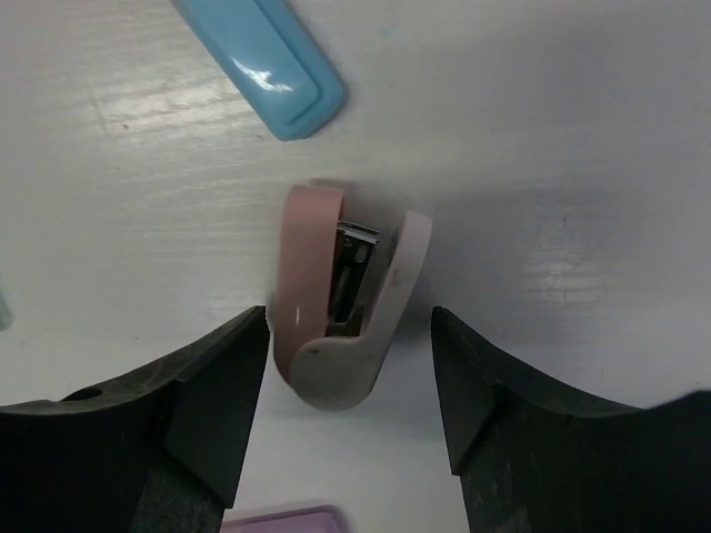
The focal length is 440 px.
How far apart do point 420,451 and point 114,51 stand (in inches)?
6.77

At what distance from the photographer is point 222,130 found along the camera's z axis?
0.133 metres

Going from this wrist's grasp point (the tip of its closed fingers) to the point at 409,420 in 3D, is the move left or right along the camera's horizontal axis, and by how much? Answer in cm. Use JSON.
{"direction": "right", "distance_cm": 2.3}

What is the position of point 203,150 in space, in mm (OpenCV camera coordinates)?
(-50, -35, 135)

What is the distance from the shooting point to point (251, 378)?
0.127 m

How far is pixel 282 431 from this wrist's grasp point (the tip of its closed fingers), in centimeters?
5.8

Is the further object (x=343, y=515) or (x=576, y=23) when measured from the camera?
(x=343, y=515)

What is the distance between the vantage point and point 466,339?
11.1 centimetres

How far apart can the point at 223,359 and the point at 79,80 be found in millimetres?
98

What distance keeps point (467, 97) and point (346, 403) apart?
0.321 feet

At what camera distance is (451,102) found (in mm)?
127

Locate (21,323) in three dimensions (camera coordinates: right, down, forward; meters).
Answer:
(-0.128, 0.022, 0.160)

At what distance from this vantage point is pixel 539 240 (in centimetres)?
13.9

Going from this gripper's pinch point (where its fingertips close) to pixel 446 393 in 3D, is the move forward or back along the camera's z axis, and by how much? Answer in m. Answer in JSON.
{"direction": "back", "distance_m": 0.030}

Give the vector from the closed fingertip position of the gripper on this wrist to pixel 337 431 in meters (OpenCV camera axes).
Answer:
(-0.005, 0.046, 0.020)

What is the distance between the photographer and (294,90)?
0.113 m

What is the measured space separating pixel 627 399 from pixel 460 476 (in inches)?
3.63

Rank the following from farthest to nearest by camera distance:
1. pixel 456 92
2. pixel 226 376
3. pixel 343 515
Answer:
pixel 343 515 → pixel 456 92 → pixel 226 376

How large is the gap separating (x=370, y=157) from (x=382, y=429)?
0.337 ft

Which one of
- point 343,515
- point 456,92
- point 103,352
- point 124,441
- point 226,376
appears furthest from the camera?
point 343,515

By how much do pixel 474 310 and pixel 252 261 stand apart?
0.253ft

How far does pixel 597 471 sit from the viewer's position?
0.158 ft

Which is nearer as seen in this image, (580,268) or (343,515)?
(580,268)

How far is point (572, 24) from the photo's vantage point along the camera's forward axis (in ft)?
0.388

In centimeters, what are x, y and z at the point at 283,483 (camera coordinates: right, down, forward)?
(-3.4, 9.2, 18.0)

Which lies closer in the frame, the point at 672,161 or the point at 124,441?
the point at 124,441

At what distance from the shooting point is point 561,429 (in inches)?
2.00
